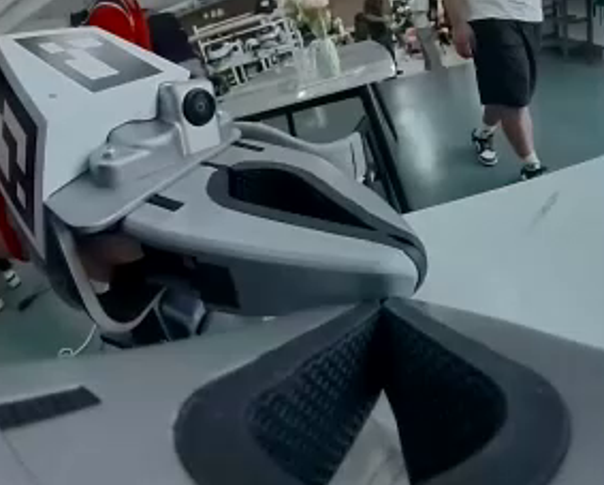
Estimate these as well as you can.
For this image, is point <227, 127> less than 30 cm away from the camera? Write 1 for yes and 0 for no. 1
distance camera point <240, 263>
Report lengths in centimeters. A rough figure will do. 11 cm
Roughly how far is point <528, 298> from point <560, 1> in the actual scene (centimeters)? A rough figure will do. 396 cm
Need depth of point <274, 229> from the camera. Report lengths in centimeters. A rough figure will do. 12 cm
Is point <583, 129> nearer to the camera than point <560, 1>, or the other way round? point <583, 129>
